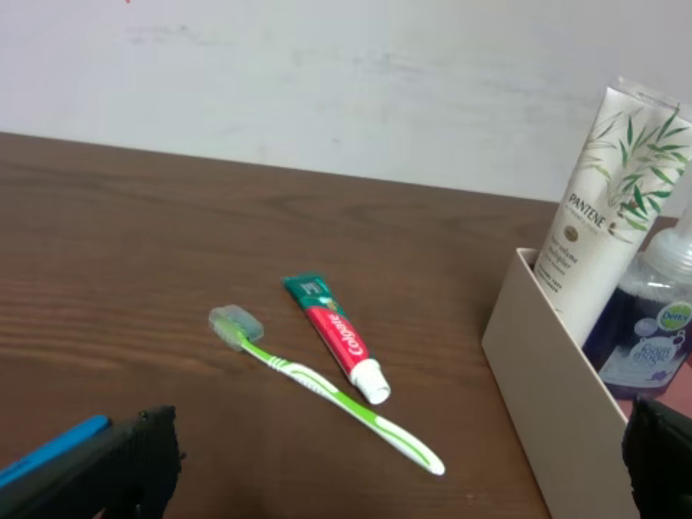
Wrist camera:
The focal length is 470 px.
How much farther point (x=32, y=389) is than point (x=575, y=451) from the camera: 0.064 metres.
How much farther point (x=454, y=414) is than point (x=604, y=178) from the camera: 0.060 metres.
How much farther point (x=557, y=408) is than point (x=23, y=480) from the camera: 0.179 metres.
